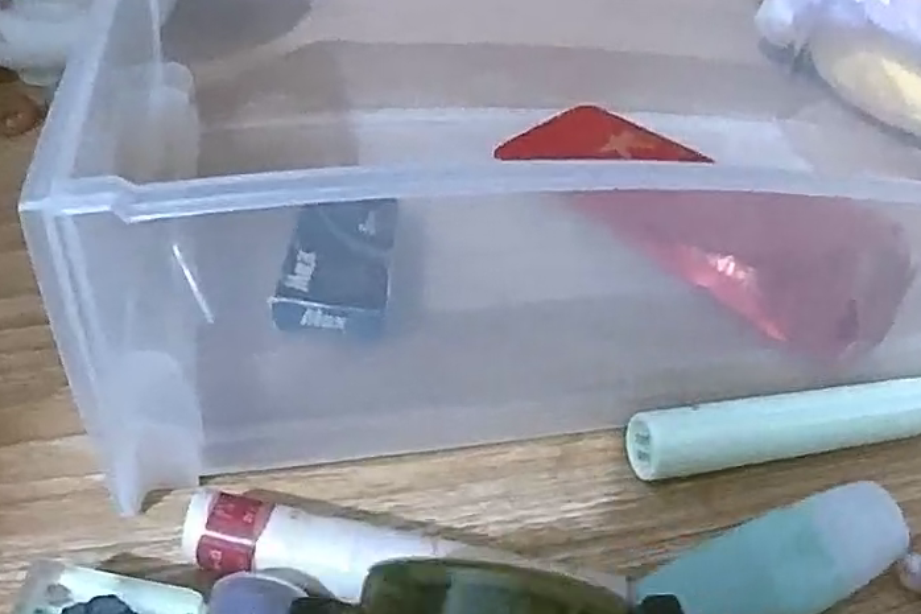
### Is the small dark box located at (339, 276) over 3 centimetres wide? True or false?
false

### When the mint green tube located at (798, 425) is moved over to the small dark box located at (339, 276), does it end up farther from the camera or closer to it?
closer

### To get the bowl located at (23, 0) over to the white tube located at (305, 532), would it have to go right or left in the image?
right

